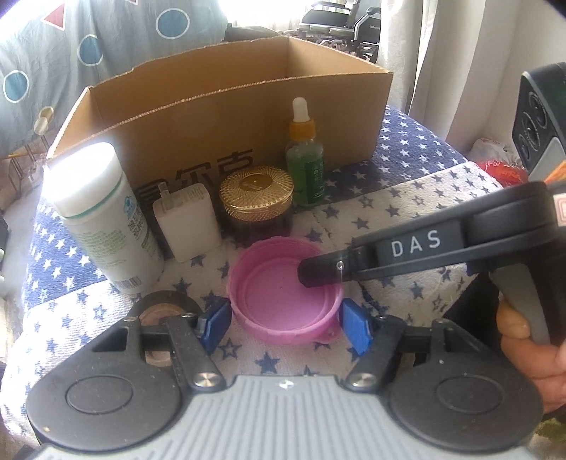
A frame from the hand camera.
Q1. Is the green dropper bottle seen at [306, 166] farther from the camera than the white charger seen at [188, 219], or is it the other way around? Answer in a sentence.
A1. Measured from the camera, the farther of the green dropper bottle seen at [306, 166] and the white charger seen at [188, 219] is the green dropper bottle.

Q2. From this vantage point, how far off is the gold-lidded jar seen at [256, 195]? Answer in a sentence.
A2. Relative to the camera, the gold-lidded jar seen at [256, 195] sits at a depth of 20.3 centimeters.

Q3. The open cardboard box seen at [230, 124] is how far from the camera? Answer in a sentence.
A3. The camera sees the open cardboard box seen at [230, 124] at a depth of 19.5 centimeters.

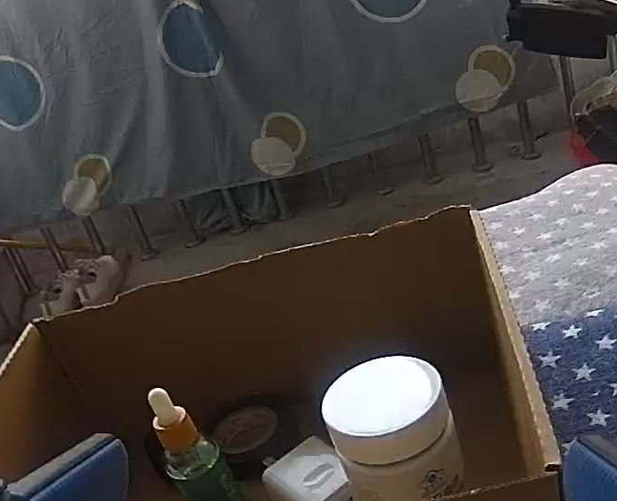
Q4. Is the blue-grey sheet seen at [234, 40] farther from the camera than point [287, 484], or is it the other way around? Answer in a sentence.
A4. Measured from the camera, the farther of the blue-grey sheet seen at [234, 40] and point [287, 484] is the blue-grey sheet seen at [234, 40].

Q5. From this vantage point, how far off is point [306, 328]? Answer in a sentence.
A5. Relative to the camera, point [306, 328] sits at a depth of 45.8 centimeters.

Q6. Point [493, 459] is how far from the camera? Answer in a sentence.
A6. The camera sees point [493, 459] at a depth of 38.0 centimeters.

